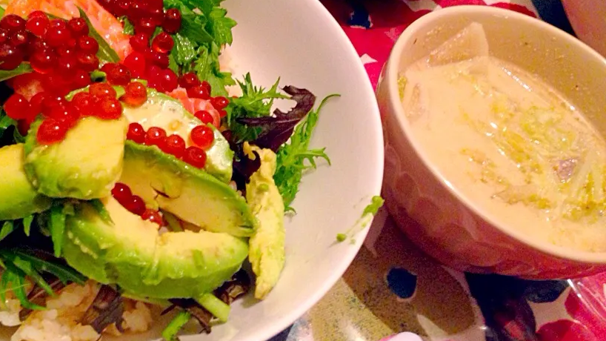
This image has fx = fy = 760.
Which is further into the scene, the avocado slice at (149, 254) or the orange salmon sashimi slice at (68, 7)? Use a full sentence. Checking the avocado slice at (149, 254) against the orange salmon sashimi slice at (68, 7), the farther from the camera turns out to be the orange salmon sashimi slice.
is the camera less than 20 cm away from the surface at (544, 101)
True or false? False
Where along the depth axis is the white rice at (64, 319), counting from the camera? No need to be exact. Tell me briefly. The white rice at (64, 319) sits 26 cm from the camera.
Range to the surface at (33, 216)? No need to be exact. Tell me briefly. The surface at (33, 216) sits 26 cm from the camera.
Give me the range from the camera to the surface at (535, 92). No need to be exact. Use a full sentence. The distance from the camera to the surface at (535, 92) is 39 cm.
Distance of the surface at (367, 287) from the lens? No need to be exact. Use a full sentence. The image puts the surface at (367, 287) at a depth of 32 cm.
